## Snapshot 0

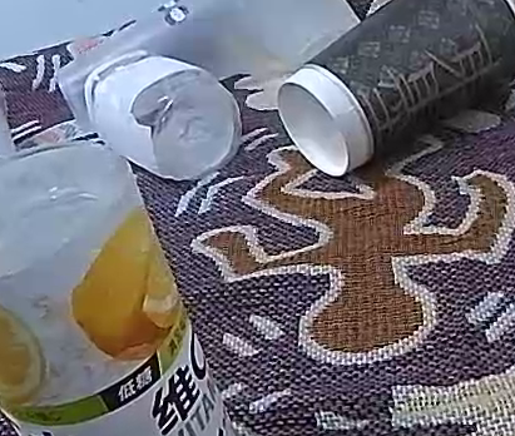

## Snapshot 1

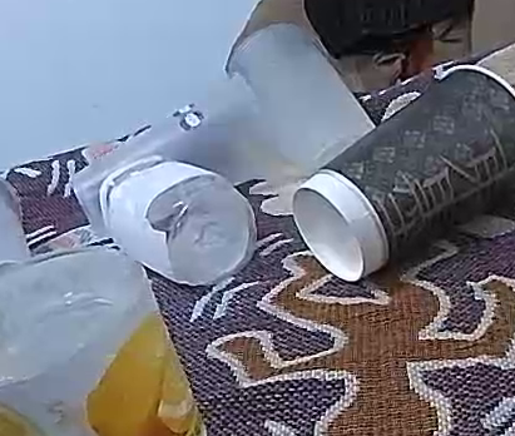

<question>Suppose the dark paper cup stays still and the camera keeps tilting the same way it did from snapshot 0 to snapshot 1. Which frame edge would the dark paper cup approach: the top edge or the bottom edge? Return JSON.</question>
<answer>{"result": "the bottom edge"}</answer>
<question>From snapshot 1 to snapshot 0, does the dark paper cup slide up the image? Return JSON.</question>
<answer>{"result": "yes"}</answer>
